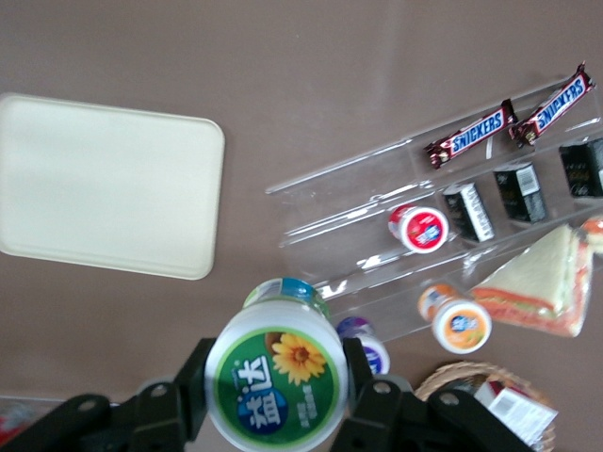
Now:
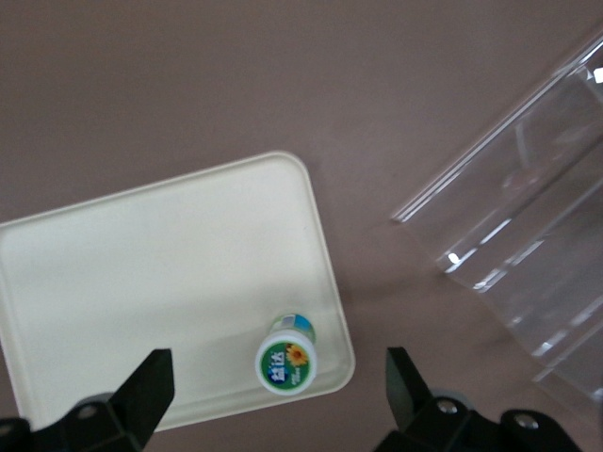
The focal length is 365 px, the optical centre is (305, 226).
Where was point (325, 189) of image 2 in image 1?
[232, 155]
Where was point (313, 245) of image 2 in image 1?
[212, 187]
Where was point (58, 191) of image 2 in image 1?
[61, 88]
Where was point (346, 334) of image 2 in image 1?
[212, 249]
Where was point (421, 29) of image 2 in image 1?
[331, 77]
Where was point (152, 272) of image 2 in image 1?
[105, 165]
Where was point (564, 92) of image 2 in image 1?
[402, 153]
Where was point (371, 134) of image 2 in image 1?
[274, 131]
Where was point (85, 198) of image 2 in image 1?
[77, 100]
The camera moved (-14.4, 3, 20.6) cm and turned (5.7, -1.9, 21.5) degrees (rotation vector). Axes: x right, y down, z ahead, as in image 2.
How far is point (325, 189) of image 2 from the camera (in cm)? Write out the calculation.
Match in image 1: (232, 155)
Lens distortion: small
Without the rotation = (232, 155) rotated by (-5.7, 1.9, -21.5) degrees = (231, 220)
Shift in x = 231 − 325 = -94 px
Pixels from centre = 231 − 305 = -74 px
Depth = (focal length × move right − pixels from centre × move ahead) / shift = (365 × (-14.4) − (-74) × 20.6) / (-94) = (-5256 − (-1524.4)) / (-94) = -3731.6 / (-94) = 39.7 cm
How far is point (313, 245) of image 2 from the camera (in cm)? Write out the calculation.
Match in image 1: (212, 187)
Lens distortion: small
Without the rotation = (212, 187) rotated by (-5.7, 1.9, -21.5) degrees = (224, 257)
Shift in x = 224 − 313 = -89 px
Pixels from centre = 224 − 305 = -81 px
Depth = (focal length × move right − pixels from centre × move ahead) / shift = (365 × (-14.4) − (-81) × 20.6) / (-89) = (-5256 − (-1668.6)) / (-89) = -3587.4 / (-89) = 40.3 cm
